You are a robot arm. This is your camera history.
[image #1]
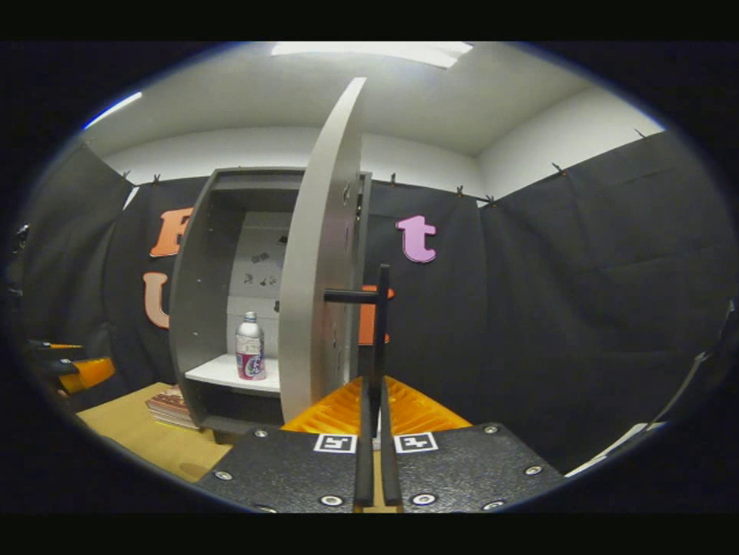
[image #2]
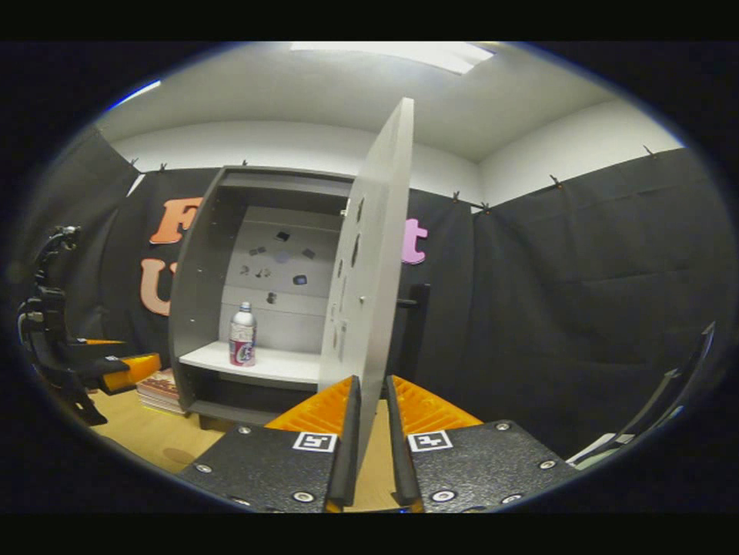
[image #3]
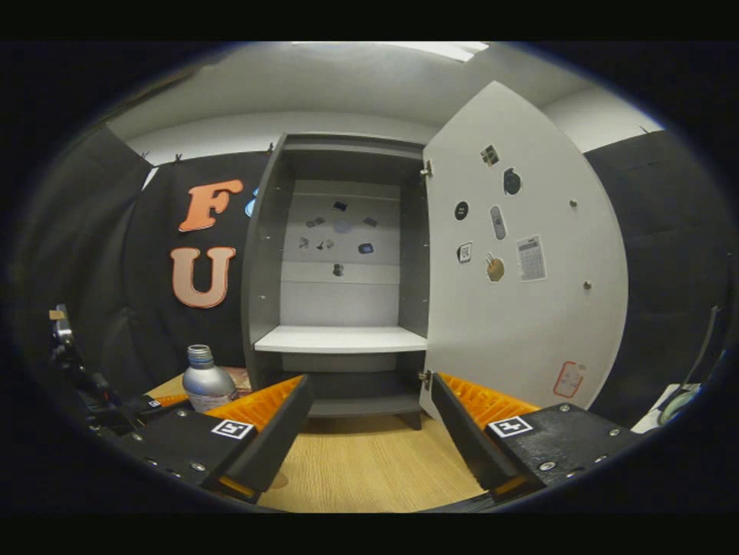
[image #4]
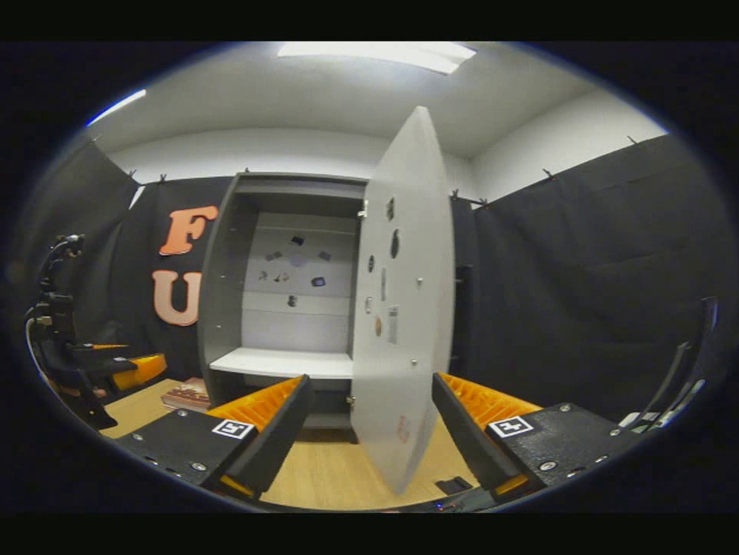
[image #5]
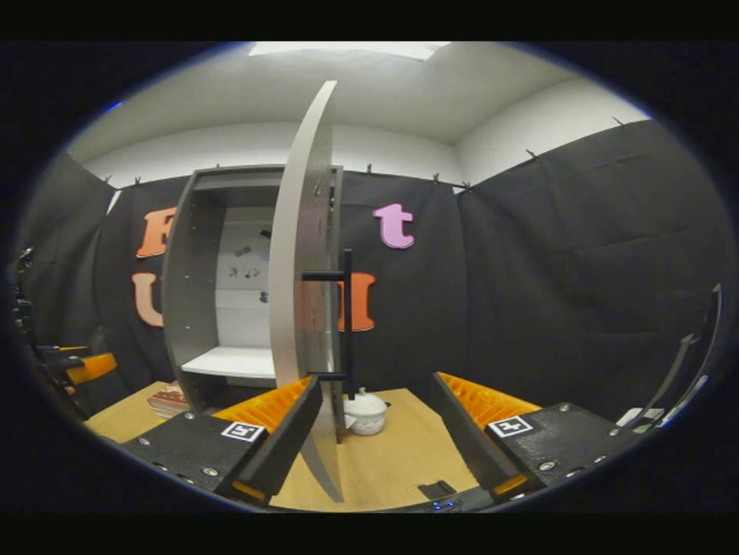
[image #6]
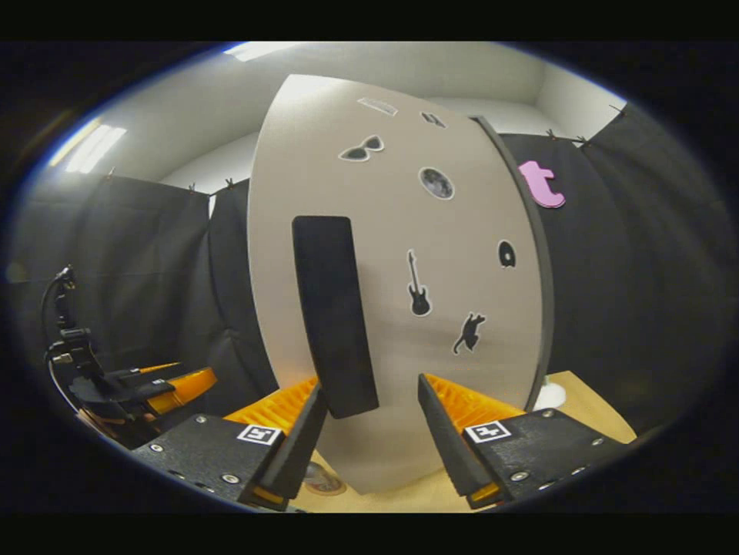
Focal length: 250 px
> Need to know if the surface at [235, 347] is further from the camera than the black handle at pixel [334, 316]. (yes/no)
Yes
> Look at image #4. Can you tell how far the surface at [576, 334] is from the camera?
740 millimeters
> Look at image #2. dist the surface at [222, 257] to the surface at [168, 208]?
501 millimeters
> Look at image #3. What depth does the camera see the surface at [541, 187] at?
201 millimeters
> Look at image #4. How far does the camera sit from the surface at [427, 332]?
200 millimeters
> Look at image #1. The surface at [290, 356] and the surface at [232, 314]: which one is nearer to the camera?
The surface at [290, 356]
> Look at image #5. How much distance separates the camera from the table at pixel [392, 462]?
437 millimeters
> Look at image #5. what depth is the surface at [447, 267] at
1174 millimeters
